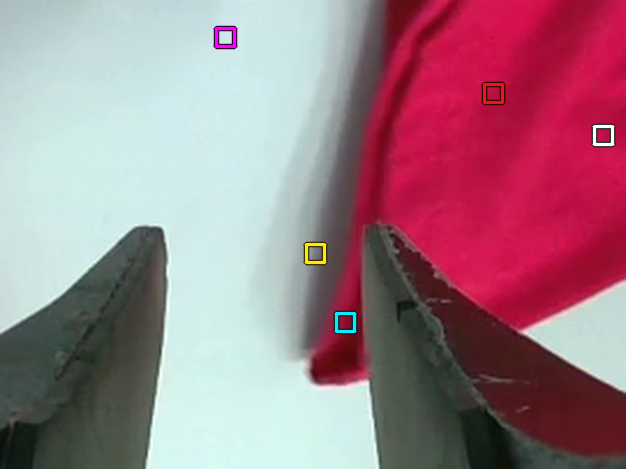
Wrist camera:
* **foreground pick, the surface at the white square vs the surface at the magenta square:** surface at the magenta square
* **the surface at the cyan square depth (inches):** 11
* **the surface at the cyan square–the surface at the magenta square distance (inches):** 4
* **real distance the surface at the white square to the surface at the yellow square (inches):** 4
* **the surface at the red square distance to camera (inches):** 9
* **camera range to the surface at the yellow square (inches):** 10
